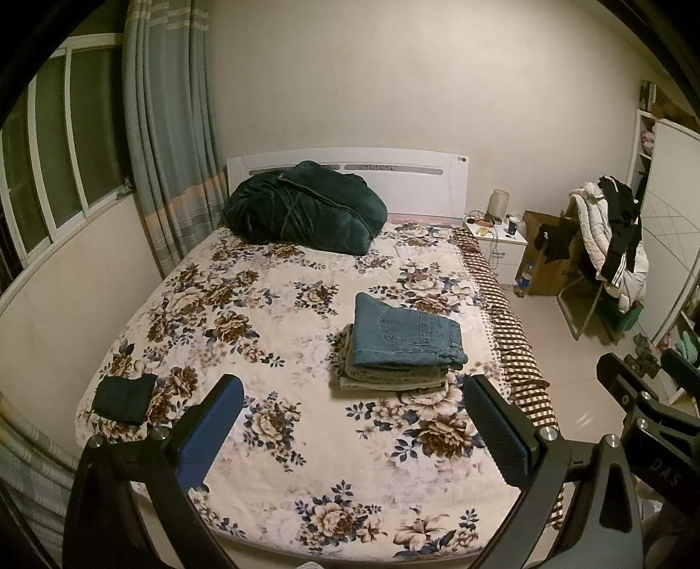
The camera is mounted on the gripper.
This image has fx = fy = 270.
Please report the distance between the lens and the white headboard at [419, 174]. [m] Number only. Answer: 1.662
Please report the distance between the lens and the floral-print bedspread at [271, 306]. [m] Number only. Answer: 1.029
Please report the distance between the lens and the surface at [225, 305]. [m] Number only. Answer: 1.025
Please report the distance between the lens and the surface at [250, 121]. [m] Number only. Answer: 1.527
